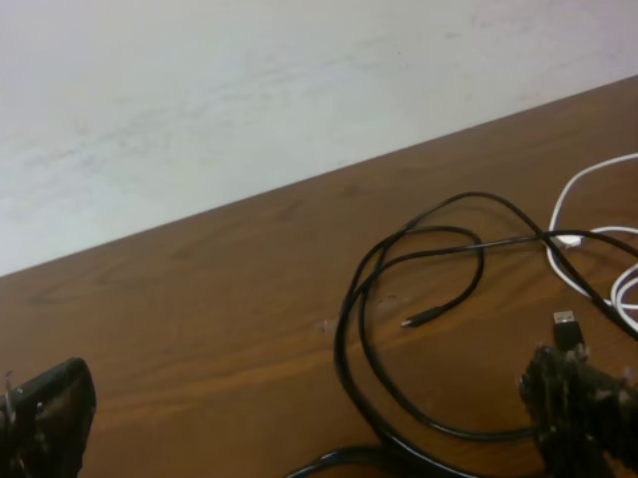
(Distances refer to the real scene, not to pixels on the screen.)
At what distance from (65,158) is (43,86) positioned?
3.60 inches

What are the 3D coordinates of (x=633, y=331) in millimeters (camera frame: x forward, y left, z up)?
(277, -196, -58)

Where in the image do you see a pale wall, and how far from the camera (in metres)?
[209, 108], 0.550 metres

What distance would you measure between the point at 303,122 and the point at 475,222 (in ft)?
0.885

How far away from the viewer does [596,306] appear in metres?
0.304

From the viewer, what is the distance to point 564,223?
1.274 feet

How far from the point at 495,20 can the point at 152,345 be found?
1.833 feet

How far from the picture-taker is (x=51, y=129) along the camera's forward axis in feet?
1.742

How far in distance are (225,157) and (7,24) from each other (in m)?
0.289

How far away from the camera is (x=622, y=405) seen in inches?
2.89

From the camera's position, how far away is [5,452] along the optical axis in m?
0.066

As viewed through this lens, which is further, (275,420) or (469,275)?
(469,275)

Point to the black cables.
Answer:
(410, 319)

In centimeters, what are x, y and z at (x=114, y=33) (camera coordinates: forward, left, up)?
(49.3, 24.1, 24.2)

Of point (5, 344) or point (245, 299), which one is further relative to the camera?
point (5, 344)

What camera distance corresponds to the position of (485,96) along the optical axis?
0.602 m

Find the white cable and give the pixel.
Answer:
[634,266]

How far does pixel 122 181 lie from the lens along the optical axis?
57.7cm

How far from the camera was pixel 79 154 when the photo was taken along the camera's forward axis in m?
0.552

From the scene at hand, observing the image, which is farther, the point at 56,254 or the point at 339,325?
the point at 56,254
